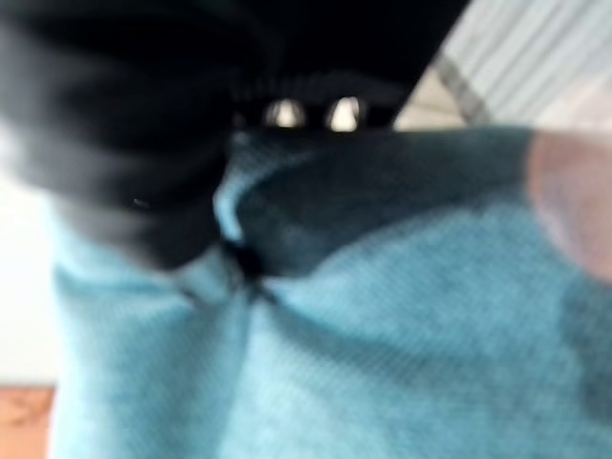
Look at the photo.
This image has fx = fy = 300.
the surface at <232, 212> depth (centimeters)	12
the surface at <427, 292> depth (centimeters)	11
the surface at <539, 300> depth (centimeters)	10
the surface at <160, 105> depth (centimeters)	5
